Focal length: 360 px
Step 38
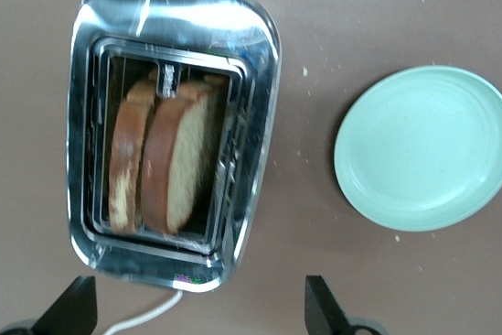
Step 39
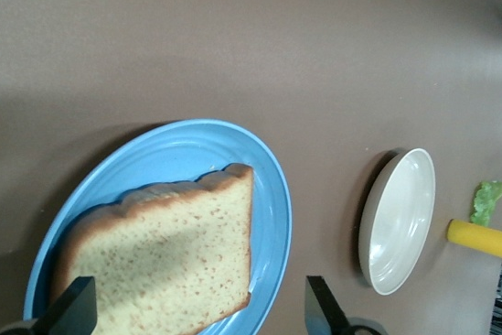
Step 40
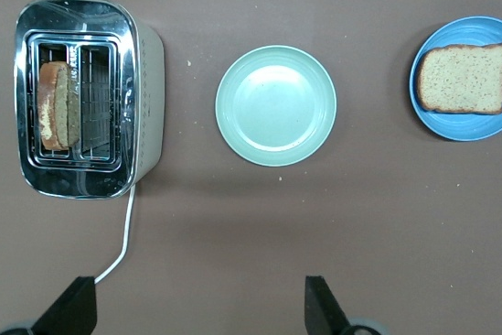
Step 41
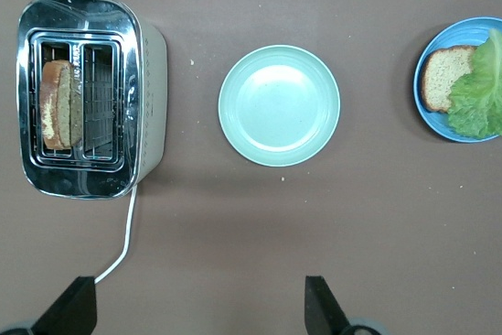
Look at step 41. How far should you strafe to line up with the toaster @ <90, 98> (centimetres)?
left 15.9
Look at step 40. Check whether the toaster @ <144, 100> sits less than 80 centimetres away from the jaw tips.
yes
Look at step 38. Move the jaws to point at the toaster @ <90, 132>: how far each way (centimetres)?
left 9.1; up 6.6
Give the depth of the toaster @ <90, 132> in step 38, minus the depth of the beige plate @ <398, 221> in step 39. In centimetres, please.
-24.0
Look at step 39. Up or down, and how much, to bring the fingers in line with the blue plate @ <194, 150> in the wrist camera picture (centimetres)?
up 5.5
